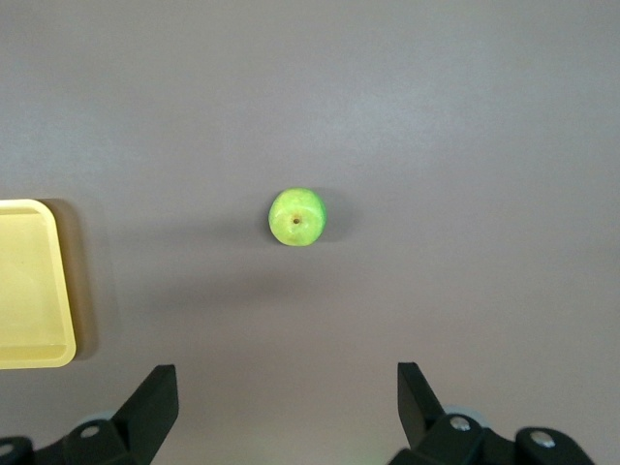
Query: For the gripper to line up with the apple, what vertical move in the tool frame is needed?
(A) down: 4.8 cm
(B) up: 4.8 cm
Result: B
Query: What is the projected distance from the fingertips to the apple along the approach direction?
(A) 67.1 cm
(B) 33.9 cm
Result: B
